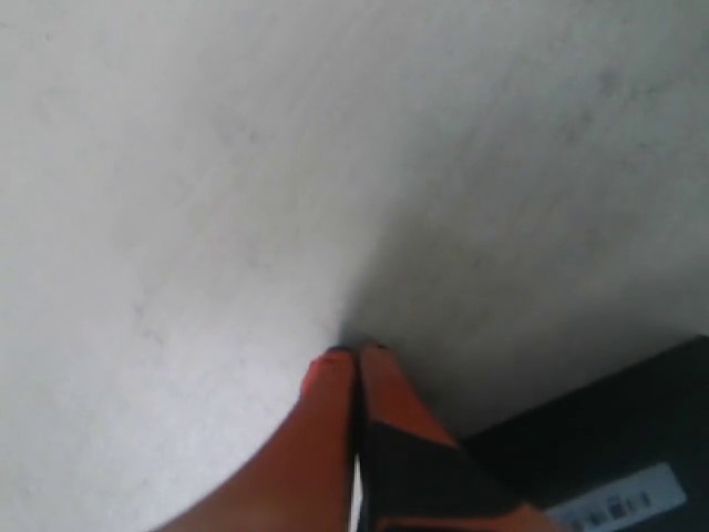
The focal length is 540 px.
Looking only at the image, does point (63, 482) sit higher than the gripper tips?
nope
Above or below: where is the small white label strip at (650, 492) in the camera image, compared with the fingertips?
below
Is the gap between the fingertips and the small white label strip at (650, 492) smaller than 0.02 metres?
nope
